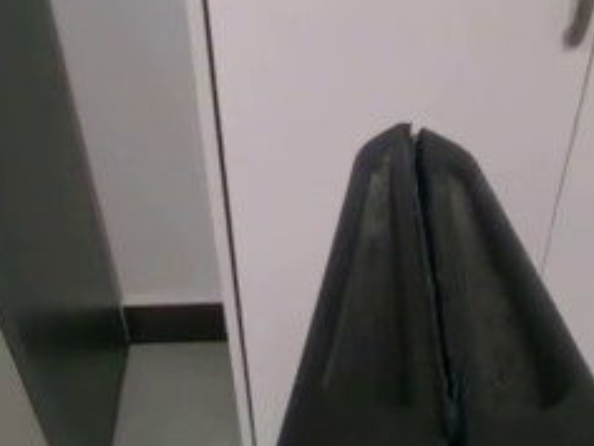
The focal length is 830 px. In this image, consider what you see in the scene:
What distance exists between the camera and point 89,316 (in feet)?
3.016

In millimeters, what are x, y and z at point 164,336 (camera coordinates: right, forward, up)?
(-173, 1107, -145)

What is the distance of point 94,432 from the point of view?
94.6 cm

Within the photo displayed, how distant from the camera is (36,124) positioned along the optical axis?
74.6cm

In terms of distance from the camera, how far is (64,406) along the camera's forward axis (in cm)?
82.6

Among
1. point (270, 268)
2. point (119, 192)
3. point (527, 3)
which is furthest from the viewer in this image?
point (119, 192)

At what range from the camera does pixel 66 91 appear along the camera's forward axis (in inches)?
32.72

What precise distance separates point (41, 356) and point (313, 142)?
0.356m

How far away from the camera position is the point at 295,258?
25.10 inches

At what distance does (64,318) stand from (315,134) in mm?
387

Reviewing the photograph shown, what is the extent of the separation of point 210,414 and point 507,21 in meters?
0.685

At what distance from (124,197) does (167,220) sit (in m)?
0.056

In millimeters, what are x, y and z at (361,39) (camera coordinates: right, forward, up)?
(38, 506, 112)

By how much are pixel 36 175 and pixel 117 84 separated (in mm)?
150

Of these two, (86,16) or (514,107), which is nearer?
(514,107)

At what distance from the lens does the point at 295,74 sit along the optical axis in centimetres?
52.3

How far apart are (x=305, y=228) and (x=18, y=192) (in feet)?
0.829

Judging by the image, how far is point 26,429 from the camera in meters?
0.791

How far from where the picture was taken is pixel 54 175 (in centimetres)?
79.7

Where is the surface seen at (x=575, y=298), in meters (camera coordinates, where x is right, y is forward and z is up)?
(0.226, 0.676, -0.061)

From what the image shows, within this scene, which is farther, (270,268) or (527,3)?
(270,268)

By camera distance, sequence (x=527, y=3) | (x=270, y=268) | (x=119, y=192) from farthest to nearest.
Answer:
(x=119, y=192)
(x=270, y=268)
(x=527, y=3)
